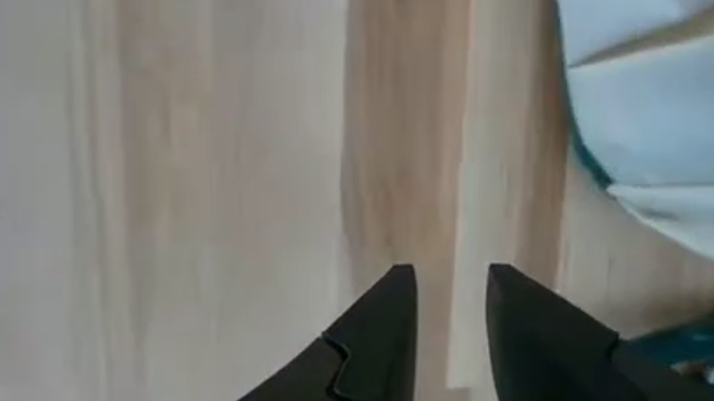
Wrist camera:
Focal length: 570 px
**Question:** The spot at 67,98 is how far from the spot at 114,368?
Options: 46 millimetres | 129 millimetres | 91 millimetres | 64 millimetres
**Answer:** 91 millimetres

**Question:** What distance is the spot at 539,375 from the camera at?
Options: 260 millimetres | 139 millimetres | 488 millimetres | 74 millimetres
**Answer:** 74 millimetres

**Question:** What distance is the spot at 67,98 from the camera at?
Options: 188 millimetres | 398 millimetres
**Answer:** 188 millimetres

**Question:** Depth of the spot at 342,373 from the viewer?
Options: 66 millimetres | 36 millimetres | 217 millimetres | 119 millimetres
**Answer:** 66 millimetres

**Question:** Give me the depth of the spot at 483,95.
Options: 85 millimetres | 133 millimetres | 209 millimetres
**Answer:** 209 millimetres

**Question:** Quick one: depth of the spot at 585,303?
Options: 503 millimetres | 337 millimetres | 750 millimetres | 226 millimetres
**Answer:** 226 millimetres

